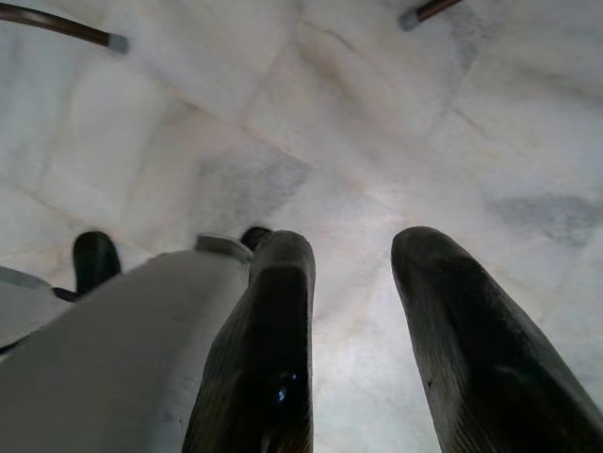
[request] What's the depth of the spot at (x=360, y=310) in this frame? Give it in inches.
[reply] 25.9 in.
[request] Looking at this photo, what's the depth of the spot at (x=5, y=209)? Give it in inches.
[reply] 23.9 in.
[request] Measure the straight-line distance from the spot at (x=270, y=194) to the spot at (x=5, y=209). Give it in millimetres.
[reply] 425 mm.
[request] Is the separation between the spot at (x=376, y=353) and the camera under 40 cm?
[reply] No.
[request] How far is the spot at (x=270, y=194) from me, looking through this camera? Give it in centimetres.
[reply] 61.5 cm.
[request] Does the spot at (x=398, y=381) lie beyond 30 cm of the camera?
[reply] Yes.
